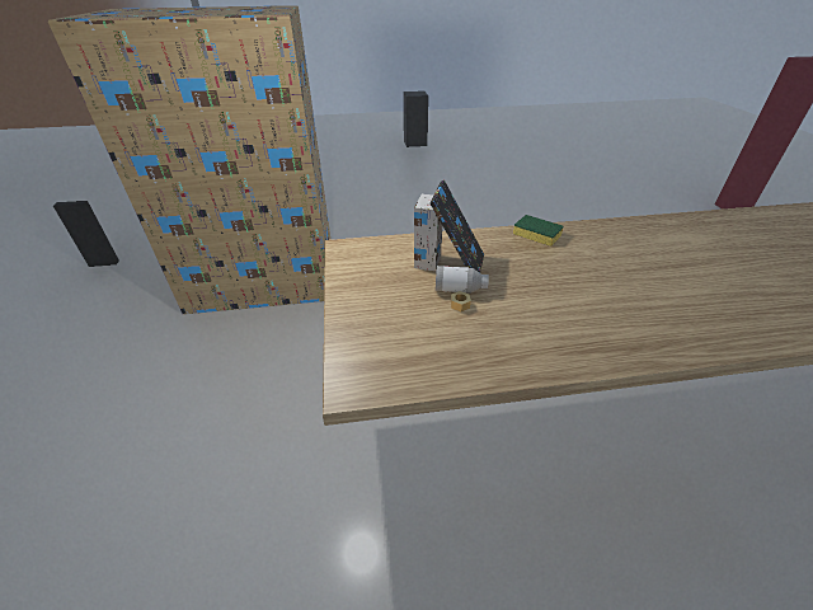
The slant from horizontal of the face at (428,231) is 90°.
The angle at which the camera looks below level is 39°.
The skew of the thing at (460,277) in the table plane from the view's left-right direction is 7°.
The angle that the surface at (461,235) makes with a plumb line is 31°.
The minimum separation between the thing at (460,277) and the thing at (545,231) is 25 centimetres.
